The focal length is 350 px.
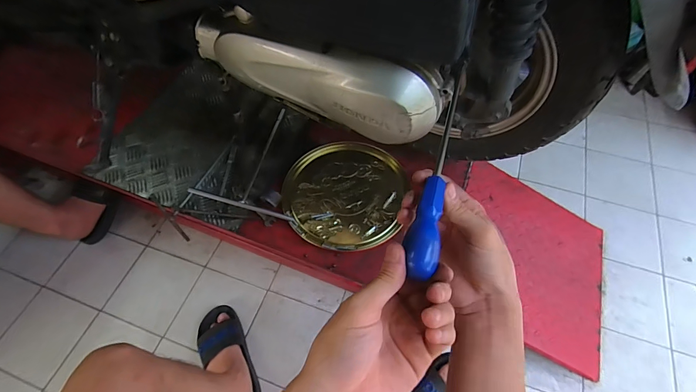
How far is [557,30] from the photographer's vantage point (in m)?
0.463

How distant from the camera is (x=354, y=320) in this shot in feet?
0.765

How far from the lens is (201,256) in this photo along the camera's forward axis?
40.08 inches

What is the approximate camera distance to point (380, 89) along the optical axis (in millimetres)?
480

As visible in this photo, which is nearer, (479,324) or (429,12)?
(479,324)

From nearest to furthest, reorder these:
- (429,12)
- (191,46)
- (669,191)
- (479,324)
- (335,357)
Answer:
(335,357), (479,324), (429,12), (191,46), (669,191)

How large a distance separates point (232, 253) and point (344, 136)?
48.4cm

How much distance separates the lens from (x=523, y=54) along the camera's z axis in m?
0.429

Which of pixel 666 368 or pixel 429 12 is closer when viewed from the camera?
pixel 429 12

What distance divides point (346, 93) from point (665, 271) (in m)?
1.053

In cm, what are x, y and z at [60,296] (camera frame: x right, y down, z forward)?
(-78.6, 27.5, 96.6)

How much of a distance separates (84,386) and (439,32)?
0.529 m

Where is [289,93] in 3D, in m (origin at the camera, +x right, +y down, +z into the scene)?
(-0.090, -0.156, 0.538)

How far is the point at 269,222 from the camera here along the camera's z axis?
705 millimetres

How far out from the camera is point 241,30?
50.0cm

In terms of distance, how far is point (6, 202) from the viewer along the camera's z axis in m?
0.869

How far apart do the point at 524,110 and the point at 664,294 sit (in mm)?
766

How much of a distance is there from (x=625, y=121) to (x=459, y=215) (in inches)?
53.76

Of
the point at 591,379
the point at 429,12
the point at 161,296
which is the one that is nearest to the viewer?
the point at 429,12

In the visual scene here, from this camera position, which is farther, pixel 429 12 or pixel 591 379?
pixel 591 379

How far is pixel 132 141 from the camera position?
830 millimetres

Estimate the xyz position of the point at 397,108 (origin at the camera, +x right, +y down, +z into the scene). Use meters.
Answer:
(0.066, -0.116, 0.469)

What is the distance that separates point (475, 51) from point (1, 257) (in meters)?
1.364
